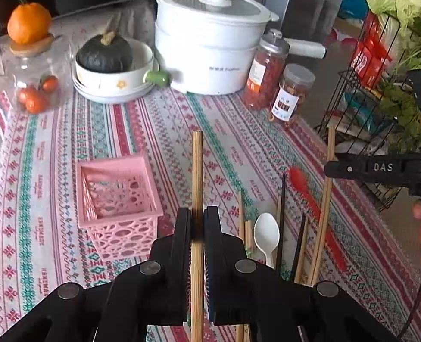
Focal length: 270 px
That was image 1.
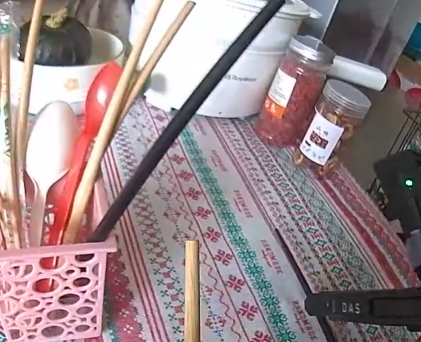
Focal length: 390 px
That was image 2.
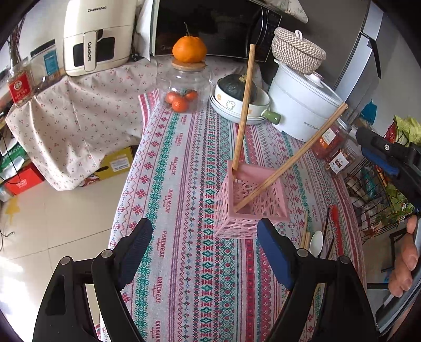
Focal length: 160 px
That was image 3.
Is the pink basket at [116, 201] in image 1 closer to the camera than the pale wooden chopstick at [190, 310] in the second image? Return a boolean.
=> False
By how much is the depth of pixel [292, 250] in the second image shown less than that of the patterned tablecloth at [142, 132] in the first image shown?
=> 57 mm
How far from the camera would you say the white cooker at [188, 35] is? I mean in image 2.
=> About 450 mm
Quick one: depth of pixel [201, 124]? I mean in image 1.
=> About 477 mm
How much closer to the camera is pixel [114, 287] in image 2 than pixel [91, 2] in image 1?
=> 204 mm
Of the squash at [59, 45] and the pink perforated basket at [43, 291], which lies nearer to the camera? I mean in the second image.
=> The pink perforated basket
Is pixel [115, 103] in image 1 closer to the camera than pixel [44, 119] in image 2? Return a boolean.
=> False
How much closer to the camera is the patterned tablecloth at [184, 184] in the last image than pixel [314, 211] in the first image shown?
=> 109 mm
